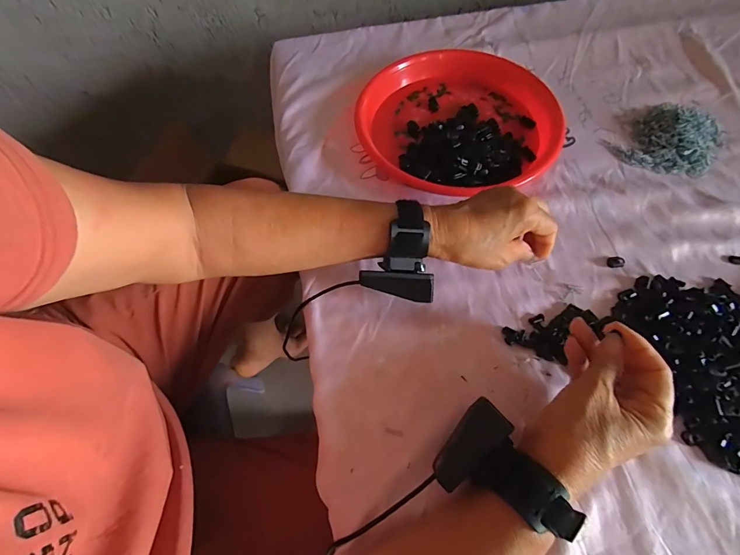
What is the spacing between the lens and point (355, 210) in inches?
12.65

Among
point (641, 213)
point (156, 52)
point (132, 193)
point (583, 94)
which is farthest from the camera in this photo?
point (156, 52)

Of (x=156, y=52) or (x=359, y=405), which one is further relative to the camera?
(x=156, y=52)

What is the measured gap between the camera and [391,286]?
0.353 meters

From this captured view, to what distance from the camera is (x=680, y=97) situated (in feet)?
1.665

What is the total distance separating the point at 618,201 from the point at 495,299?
0.199 meters

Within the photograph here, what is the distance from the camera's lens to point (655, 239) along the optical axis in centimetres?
40.4

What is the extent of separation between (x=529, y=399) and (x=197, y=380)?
380 millimetres

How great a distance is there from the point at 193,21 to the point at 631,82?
2.493 feet

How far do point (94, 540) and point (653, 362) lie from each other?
1.285 ft

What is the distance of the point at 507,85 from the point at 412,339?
1.250ft

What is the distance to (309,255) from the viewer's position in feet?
1.095

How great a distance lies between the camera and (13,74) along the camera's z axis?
0.720 meters

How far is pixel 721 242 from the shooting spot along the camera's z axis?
402 mm

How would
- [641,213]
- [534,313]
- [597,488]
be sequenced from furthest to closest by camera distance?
[641,213] > [534,313] > [597,488]

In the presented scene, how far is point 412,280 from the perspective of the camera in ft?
1.134

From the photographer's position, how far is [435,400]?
13.39 inches

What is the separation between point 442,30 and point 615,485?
639 millimetres

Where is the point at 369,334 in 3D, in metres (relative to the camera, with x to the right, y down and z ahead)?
(0.000, 0.057, 0.368)

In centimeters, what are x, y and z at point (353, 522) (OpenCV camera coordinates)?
(-1.3, 19.5, 29.5)

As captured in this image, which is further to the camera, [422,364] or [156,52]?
[156,52]

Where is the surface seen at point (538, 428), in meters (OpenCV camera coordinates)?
(0.128, 0.115, 0.280)

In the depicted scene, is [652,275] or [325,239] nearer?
[325,239]
